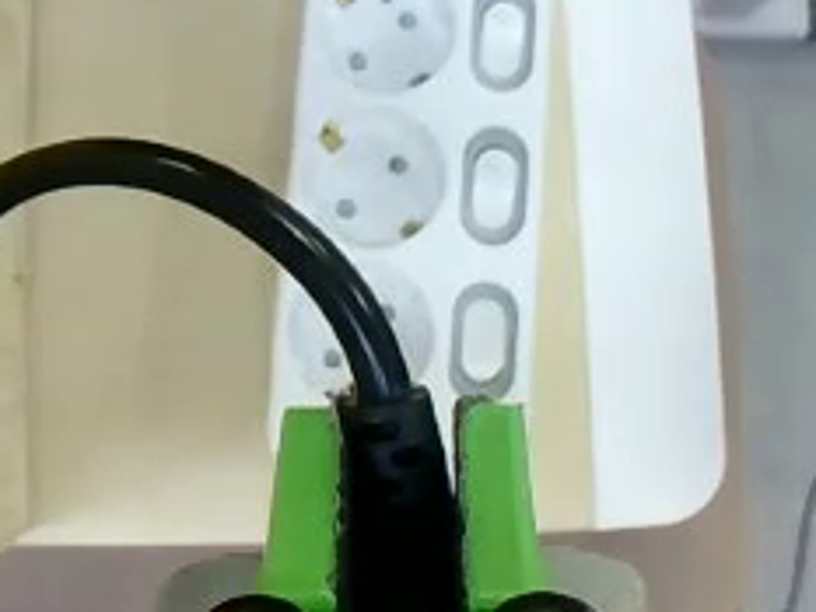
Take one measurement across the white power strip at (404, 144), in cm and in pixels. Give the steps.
Actual size ≈ 6.5 cm
Edges: (295, 137), (539, 153)
Size in the image = √((539 − 295)² + (153 − 137)²) = 245 px
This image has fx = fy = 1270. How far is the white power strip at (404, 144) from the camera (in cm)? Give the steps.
Distance = focal length × actual size ÷ size in the image = 1270 × 6.5 ÷ 245 = 33.7 cm
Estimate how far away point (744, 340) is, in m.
1.288
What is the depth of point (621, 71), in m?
0.377
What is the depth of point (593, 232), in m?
0.368
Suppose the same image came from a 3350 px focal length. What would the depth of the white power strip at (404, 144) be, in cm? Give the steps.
Distance = focal length × actual size ÷ size in the image = 3350 × 6.5 ÷ 245 = 88.9 cm
